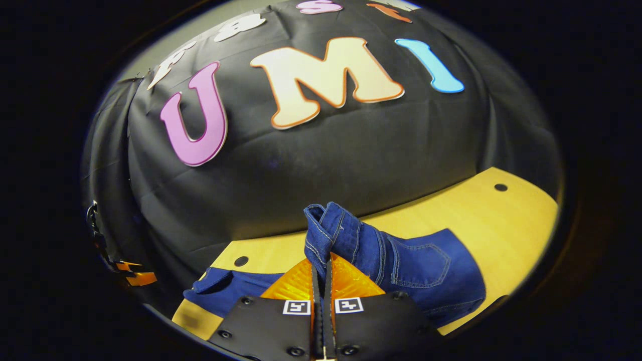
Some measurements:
Prompt: Looking at this photo, what's the depth of point (x=196, y=134)?
Response: about 43.3 cm

Prompt: Quick one: depth of point (x=262, y=79)?
Response: about 38.9 cm

Prompt: Can you tell if point (x=446, y=172) is more than 100 cm away from the camera? Yes or no?
Response: no

Prompt: How far from point (x=372, y=150) is point (x=354, y=194)?
Response: about 19.0 cm

Prompt: I want to know how far point (x=446, y=172) is from point (x=386, y=126).
Response: about 38.0 cm

Prompt: Checking: how far is point (x=262, y=79) from point (x=270, y=255)?
Response: about 71.4 cm

Prompt: Need depth of point (x=372, y=150) from the camera.
Response: about 49.8 cm

